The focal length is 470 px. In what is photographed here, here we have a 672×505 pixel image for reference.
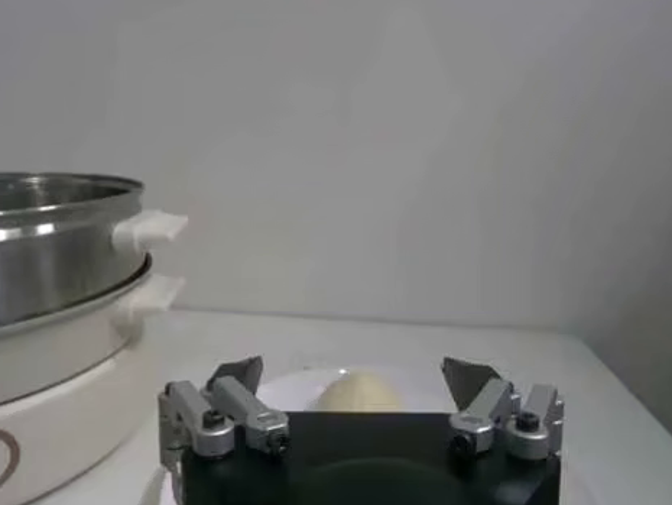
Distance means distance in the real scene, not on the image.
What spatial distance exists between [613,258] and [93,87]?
2.466ft

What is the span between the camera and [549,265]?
25.70 inches

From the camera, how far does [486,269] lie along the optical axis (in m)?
0.66

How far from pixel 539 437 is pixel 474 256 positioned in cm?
53.4

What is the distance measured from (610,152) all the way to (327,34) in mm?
395

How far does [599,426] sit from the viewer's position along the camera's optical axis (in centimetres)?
46.8

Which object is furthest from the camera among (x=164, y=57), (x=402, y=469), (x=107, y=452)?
(x=164, y=57)

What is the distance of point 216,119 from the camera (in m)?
0.65

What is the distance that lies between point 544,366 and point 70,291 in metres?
0.52

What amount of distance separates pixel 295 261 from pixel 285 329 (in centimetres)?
9.8

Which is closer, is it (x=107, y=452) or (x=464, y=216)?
(x=107, y=452)

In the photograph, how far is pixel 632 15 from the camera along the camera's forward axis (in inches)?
22.49

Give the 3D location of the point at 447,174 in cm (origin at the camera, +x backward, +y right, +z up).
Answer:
(-63.4, 14.8, 10.4)

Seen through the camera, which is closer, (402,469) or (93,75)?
(402,469)

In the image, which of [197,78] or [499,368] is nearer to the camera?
[499,368]

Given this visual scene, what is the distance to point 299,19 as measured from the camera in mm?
603

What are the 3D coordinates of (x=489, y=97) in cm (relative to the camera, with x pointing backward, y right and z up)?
(-60.7, 19.6, 19.8)

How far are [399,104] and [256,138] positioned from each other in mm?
197

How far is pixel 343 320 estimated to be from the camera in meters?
0.70

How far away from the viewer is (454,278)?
671mm

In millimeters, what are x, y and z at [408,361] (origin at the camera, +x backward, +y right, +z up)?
(-587, 89, -134)

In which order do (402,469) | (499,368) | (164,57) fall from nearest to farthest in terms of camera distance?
(402,469)
(499,368)
(164,57)

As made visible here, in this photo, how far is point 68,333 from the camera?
1.094 ft
